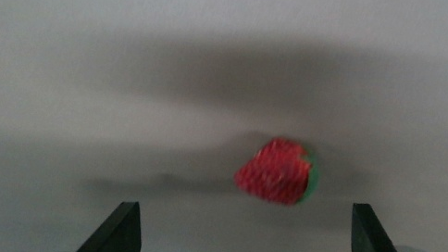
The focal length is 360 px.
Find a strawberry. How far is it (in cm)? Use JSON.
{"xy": [280, 175], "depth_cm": 17.0}
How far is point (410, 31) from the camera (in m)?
0.175
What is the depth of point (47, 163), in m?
0.177
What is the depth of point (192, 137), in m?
0.179
